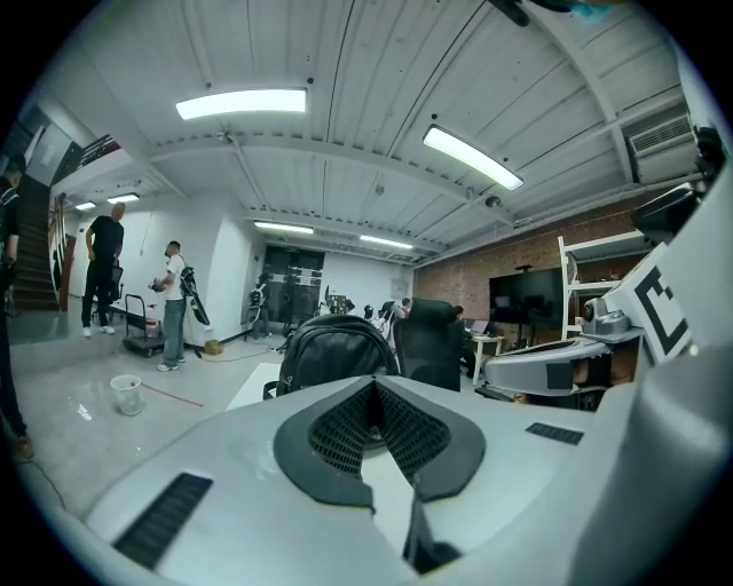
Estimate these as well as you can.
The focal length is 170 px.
The estimated depth of the spot at pixel 222,192 from the camera is 2.29 meters.
Measured from the camera, the closer of the spot at pixel 480,298 and the spot at pixel 223,262 is the spot at pixel 223,262.
The distance from the spot at pixel 480,298 to the spot at pixel 483,345 is 0.92 meters.
The spot at pixel 223,262 lies at a distance from the spot at pixel 339,348 of about 3.53 meters.
